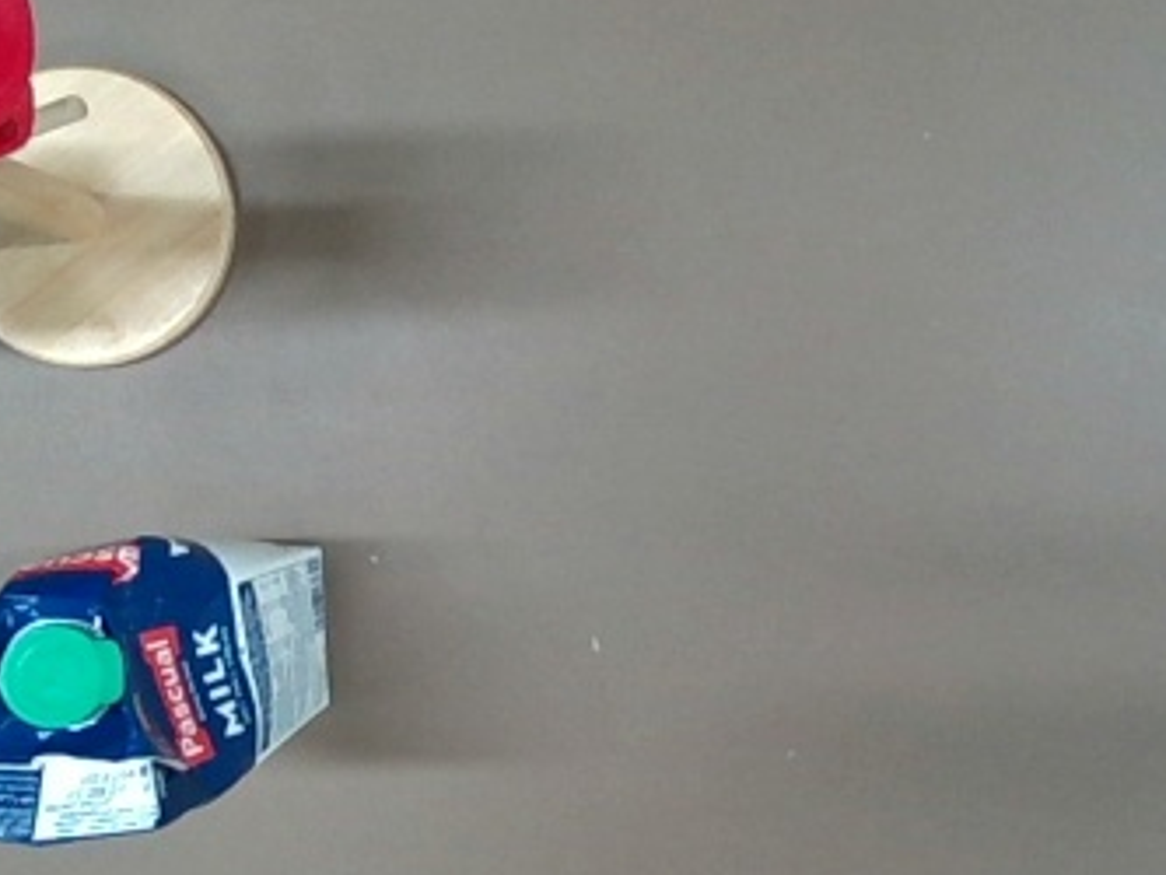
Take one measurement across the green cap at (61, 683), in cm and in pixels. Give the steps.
True span ~ 3.2 cm
Endpoints: (61, 621), (61, 729)
Span in pixels = 729 - 621 = 108 px
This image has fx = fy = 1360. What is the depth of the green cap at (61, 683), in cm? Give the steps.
Depth = focal length * true span / span in pixels = 1360 * 3.2 / 108 = 40.3 cm
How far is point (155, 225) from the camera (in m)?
0.569
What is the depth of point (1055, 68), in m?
0.574
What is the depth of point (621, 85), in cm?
57.4
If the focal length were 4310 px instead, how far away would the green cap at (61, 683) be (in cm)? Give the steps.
Depth = focal length * true span / span in pixels = 4310 * 3.2 / 108 = 127.7 cm
